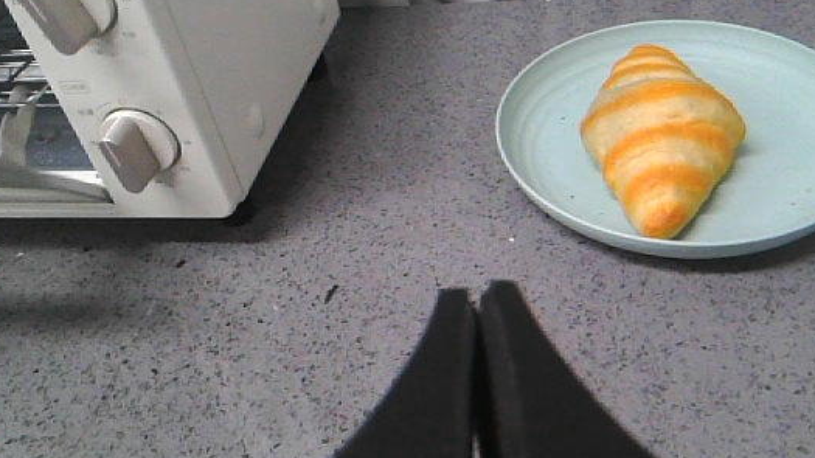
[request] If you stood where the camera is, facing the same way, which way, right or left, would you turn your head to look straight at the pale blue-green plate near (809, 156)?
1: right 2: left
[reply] 1
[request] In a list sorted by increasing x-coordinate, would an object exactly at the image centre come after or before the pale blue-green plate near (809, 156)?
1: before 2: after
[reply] 1
